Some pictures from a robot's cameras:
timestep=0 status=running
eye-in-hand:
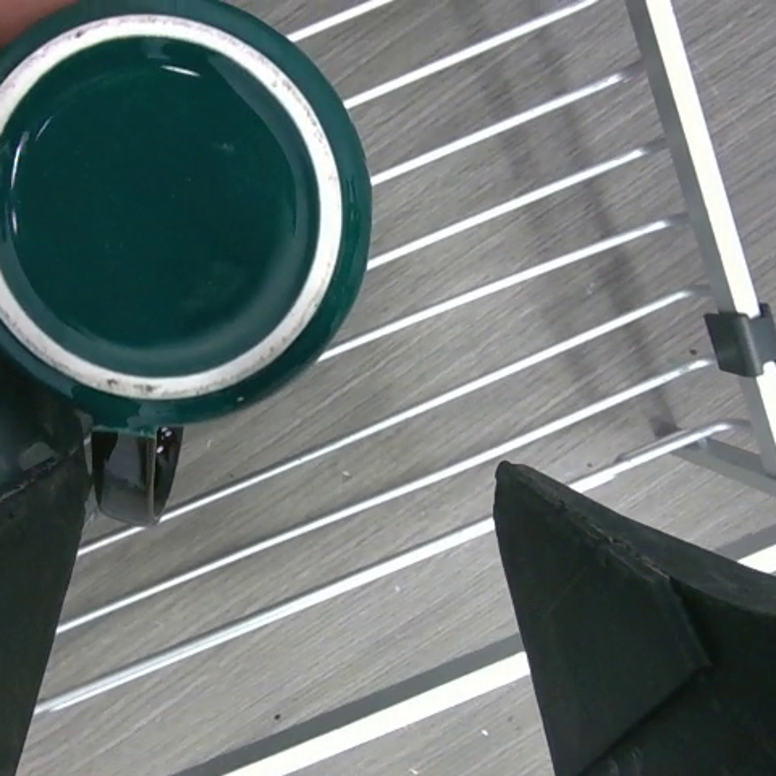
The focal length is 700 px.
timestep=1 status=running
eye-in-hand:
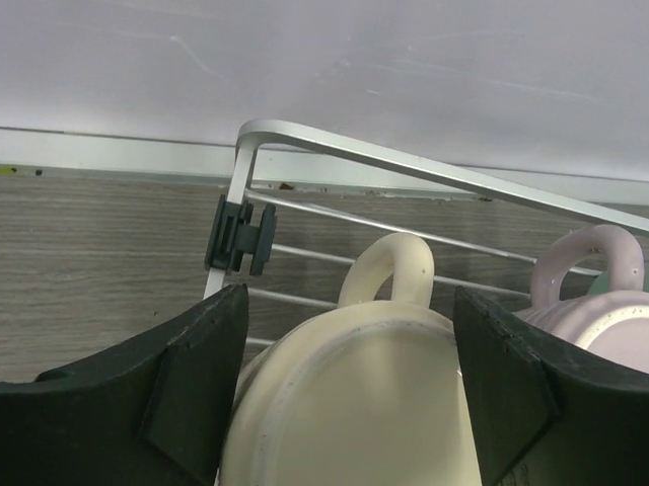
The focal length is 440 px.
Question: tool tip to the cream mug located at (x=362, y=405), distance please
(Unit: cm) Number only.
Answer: 4

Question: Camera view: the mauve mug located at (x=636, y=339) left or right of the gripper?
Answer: right

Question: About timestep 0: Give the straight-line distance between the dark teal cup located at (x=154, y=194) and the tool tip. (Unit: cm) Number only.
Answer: 6

